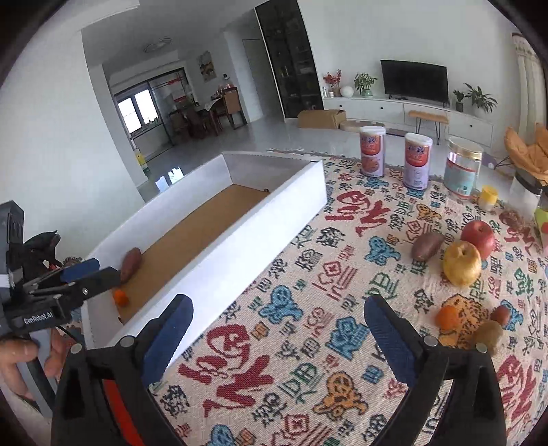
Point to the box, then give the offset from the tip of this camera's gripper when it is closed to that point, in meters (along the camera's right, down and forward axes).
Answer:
(240, 247), offset (-0.049, -0.022, 0.143)

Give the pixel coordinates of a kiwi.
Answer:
(488, 333)

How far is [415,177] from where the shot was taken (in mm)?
371

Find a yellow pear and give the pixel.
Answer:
[461,263]

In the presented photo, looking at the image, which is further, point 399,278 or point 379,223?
point 379,223

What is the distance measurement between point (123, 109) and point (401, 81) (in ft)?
17.618

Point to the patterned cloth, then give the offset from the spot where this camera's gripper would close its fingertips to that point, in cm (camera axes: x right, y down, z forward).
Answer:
(308, 336), offset (3.6, 8.3, 10.2)

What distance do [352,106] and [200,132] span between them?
3141 millimetres

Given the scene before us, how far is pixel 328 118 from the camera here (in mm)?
2364

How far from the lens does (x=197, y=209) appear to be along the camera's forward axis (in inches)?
19.99

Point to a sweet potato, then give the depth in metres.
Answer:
(426, 245), 0.246 metres

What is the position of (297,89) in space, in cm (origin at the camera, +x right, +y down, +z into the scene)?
(31.1, -226.5, 270.4)

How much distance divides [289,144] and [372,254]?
7.614 feet

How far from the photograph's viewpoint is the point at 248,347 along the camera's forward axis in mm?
235

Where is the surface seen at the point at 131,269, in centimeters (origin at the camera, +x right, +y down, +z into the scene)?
(-31.1, 7.1, 36.7)

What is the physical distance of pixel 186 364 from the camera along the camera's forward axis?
22.6 centimetres

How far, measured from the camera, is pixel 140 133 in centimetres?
383.7

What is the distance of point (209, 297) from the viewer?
257 millimetres

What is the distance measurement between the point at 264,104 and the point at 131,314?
455.2cm

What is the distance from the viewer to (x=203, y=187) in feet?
1.675

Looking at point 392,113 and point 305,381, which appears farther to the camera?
point 392,113

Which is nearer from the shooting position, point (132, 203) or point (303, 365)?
point (303, 365)

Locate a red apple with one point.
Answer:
(478, 236)
